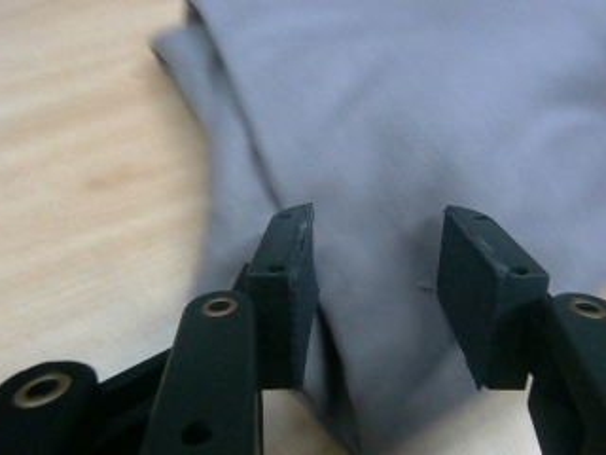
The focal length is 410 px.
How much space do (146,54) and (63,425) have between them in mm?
184

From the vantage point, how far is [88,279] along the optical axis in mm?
137

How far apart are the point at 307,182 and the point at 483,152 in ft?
0.218

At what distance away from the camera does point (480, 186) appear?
0.134 meters

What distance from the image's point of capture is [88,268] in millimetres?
139

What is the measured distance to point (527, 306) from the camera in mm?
70

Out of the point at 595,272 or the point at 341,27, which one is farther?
the point at 341,27

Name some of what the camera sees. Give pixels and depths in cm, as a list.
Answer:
- cloth (432, 143): 14.6 cm

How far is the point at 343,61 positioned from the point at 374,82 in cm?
1.7

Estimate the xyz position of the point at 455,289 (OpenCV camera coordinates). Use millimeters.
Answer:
(35, 14, 91)

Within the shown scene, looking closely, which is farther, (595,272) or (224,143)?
(224,143)

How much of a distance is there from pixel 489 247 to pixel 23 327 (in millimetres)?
133

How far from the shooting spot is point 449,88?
165 mm

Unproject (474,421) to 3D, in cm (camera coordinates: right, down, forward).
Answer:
(4.4, 4.9, 10.0)

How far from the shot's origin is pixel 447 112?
0.157 meters

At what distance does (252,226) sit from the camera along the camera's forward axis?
0.421 feet

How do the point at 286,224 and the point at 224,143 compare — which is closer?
the point at 286,224

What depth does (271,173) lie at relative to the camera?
0.461 ft
